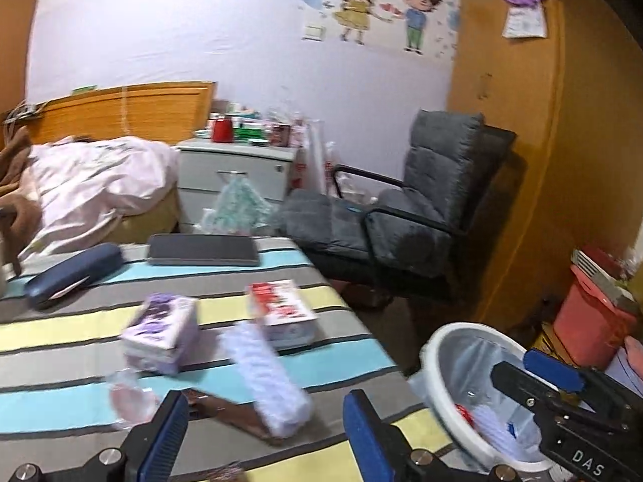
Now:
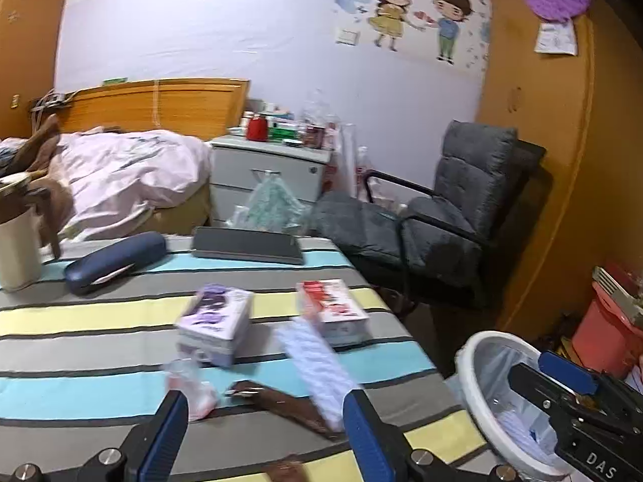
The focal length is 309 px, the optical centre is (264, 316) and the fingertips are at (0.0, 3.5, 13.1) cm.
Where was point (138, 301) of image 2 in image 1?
[92, 314]
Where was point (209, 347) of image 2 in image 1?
[153, 357]
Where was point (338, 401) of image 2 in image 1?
[279, 406]
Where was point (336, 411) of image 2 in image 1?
[276, 417]
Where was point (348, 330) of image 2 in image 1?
[296, 332]
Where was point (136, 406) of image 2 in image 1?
[86, 417]
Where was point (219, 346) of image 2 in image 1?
[162, 356]
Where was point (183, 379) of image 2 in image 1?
[127, 390]
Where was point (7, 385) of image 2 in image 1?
out of view
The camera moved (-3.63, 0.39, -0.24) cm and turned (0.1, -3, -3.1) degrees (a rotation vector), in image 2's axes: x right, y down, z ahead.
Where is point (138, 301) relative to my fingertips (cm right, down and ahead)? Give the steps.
Same point in image 1: (92, 314)
Lens distortion: too large to triangulate
Depth by eye ≈ 31.6 cm
Right of the camera ≈ -13.6 cm
Down from the camera ≈ -1.5 cm
From the fingertips = (right, down, depth) - fingertips = (-13.6, -1.5, 31.6) - (0.0, 3.5, 13.1) = (-13.6, -5.0, 18.5) cm
If I closed now, would that point be between the fingertips? no
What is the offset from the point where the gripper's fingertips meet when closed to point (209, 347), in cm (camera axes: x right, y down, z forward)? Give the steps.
Same point in image 1: (153, 357)
Lens distortion: too large to triangulate
Depth by eye ≈ 25.1 cm
Right of the camera = (x - centre x) · depth / focal length = (209 - 264) · 25.1 / 309 = -4.5 cm
Down from the camera = (y - centre y) · depth / focal length = (347 - 316) · 25.1 / 309 = 2.5 cm
From the fingertips = (right, down, depth) - fingertips = (-4.5, 2.5, 25.1) - (0.0, 3.5, 13.1) = (-4.5, -1.0, 12.0) cm
If I closed now, would that point be between the fingertips? no
